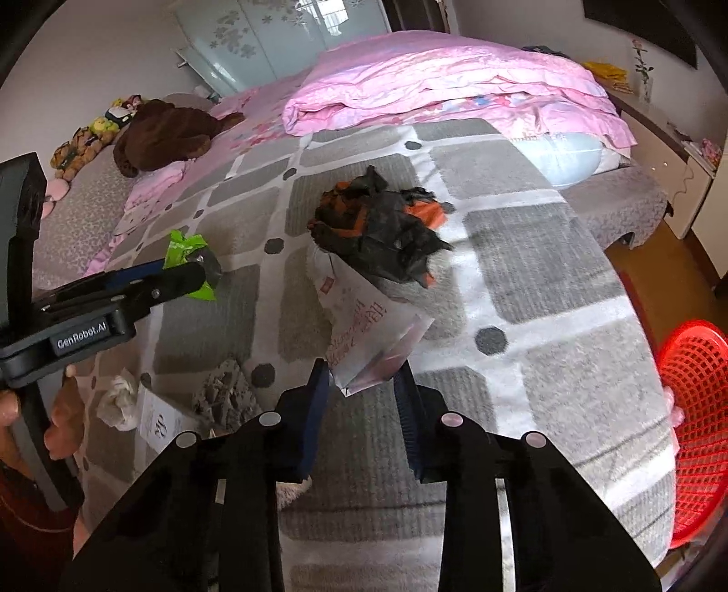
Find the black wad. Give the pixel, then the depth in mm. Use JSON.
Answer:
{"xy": [378, 223], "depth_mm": 122}

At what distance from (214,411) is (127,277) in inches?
4.56

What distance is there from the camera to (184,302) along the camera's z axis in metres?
0.206

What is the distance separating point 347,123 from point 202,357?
25.23 inches

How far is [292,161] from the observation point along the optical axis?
27.9 cm

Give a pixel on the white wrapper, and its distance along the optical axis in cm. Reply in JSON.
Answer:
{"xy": [364, 333], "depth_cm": 10.8}

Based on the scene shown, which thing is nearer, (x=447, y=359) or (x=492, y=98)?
(x=447, y=359)

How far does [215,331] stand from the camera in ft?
0.591

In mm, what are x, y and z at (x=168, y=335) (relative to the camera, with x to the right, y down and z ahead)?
(-160, 30, 192)

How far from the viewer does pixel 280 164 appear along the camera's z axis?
0.286 metres

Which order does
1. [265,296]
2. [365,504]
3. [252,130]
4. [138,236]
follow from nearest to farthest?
[365,504] → [265,296] → [138,236] → [252,130]

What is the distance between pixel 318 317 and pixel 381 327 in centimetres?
6.7

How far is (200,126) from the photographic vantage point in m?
0.963

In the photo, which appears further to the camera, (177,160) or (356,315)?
(177,160)

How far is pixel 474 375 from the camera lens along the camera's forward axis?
12.5 centimetres

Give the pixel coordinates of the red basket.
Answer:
[696, 410]

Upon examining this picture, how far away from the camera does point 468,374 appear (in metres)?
0.126

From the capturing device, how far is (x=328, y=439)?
4.96 inches

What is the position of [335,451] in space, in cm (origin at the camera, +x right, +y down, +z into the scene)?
(-1.2, 7.4, 12.2)

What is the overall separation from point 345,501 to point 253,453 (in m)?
0.074
